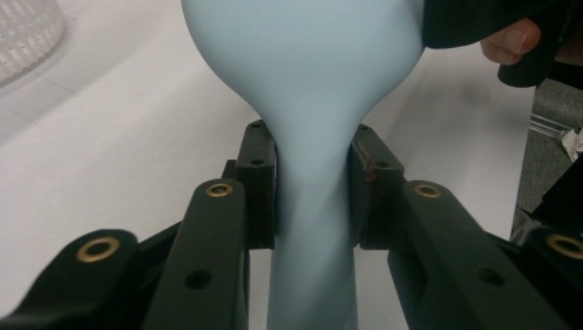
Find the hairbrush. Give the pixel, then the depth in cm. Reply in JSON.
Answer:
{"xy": [310, 68], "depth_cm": 7.7}

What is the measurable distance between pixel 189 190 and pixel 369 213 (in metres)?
0.12

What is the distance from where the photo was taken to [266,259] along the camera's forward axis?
0.15 m

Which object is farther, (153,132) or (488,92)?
(488,92)

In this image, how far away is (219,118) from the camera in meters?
0.20

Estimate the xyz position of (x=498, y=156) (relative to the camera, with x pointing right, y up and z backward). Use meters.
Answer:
(0.130, 0.006, -0.187)

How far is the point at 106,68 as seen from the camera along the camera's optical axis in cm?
21.9

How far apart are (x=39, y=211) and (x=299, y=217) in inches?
6.02

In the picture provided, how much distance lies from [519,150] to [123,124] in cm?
25.5

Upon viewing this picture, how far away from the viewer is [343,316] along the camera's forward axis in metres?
0.08

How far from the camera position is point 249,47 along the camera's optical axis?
0.08 meters

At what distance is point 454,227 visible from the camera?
0.208 ft

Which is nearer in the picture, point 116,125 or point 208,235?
point 208,235

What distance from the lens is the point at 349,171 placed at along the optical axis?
9.3 cm

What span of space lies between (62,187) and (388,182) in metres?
0.18

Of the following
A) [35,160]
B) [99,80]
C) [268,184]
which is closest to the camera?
[268,184]

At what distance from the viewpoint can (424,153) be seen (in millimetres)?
187

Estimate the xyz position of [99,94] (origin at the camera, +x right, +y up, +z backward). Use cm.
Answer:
(-13.2, 4.9, -20.4)
